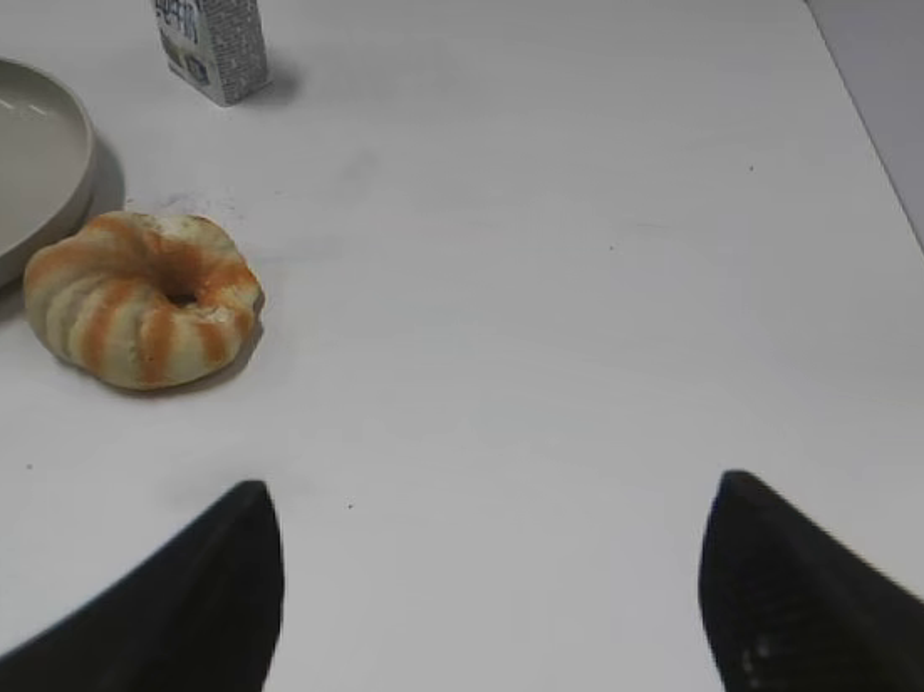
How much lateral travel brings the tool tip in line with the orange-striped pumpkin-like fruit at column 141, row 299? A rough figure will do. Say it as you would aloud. One hundred sixty-seven millimetres left
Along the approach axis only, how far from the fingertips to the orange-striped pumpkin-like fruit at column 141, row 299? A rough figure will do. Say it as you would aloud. Two hundred eighty-three millimetres
